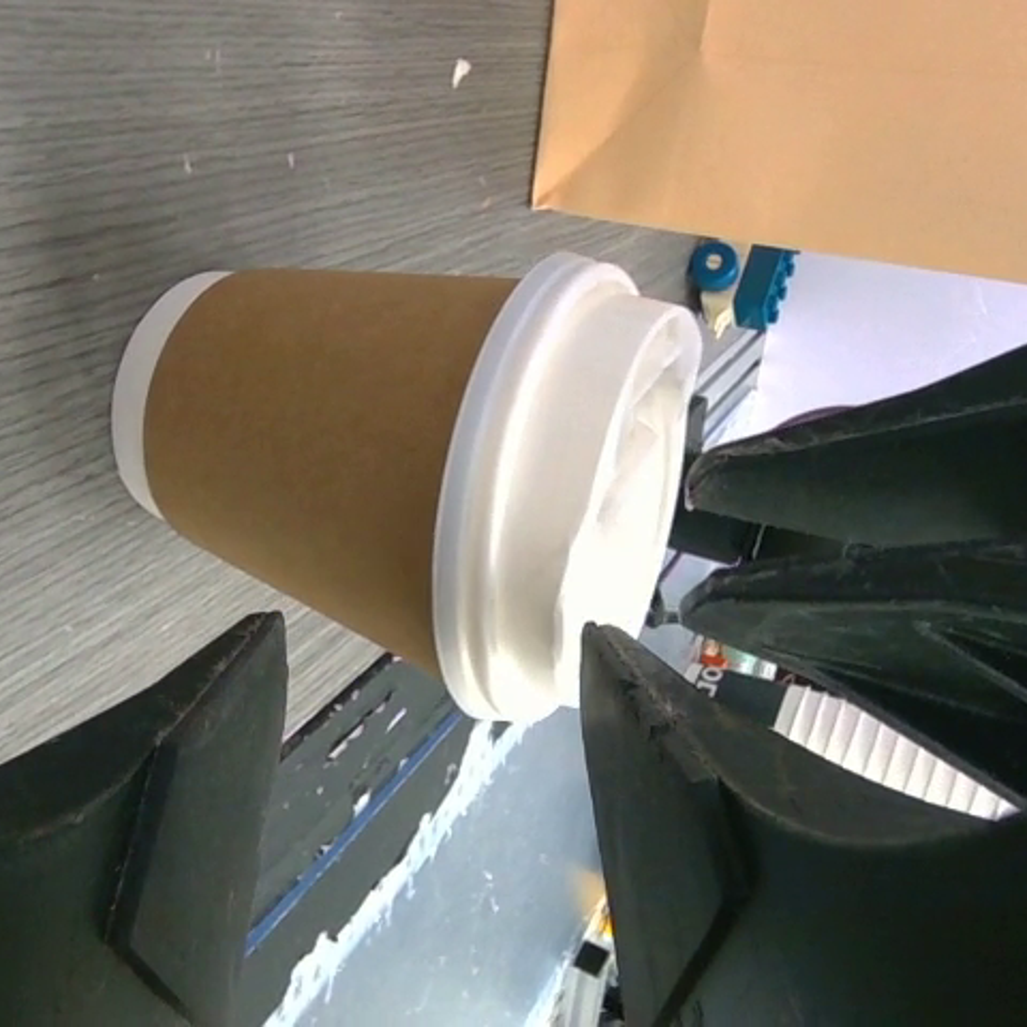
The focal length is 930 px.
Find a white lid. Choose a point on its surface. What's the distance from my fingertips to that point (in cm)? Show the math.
Where the fingertips would meet: at (428, 630), depth ≈ 14.9 cm
White lid: at (568, 437), depth ≈ 14.3 cm
Forward = object depth - fingertip depth = 14.3 - 14.9 = -0.6 cm
Right of the fingertips ≈ 2.2 cm
Down from the fingertips ≈ -3.0 cm
Straight-line distance = √(forward² + right² + down²) = √((-0.6)² + 2.2² + (-3.0)²) = 3.8 cm
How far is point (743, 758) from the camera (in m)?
0.085
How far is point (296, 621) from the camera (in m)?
0.280
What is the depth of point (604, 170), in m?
0.323
